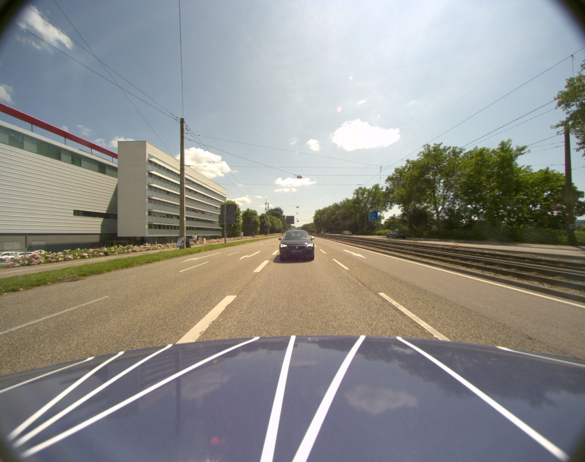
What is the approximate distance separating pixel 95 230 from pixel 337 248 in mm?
69932

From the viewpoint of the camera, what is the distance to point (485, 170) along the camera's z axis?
87.9ft

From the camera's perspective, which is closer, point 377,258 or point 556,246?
point 377,258

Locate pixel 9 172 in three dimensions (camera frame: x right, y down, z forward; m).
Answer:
(-55.17, -11.71, 39.82)

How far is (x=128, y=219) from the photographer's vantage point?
174ft

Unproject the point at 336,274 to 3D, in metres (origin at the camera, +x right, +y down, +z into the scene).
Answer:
(1.58, 1.54, 7.60)

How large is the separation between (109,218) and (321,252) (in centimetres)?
7274

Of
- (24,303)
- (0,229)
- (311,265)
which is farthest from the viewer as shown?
(0,229)

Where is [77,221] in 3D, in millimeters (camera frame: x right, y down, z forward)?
(-54712, -2882, 51913)

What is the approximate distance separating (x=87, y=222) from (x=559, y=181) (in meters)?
90.2

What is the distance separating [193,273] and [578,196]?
1806 inches

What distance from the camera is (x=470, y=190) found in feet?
107

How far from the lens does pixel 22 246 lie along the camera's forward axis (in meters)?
41.9

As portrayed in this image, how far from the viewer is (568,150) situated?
63.1 ft

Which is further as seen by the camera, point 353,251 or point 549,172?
point 549,172

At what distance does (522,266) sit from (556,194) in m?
33.9

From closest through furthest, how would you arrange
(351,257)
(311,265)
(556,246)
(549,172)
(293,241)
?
(311,265), (293,241), (351,257), (556,246), (549,172)

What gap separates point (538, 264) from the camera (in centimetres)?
971

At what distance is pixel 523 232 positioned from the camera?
75.4ft

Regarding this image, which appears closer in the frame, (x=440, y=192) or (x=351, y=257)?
(x=351, y=257)

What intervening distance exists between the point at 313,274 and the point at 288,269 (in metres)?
1.62

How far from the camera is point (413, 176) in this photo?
37928 millimetres

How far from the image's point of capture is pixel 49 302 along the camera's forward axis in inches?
213
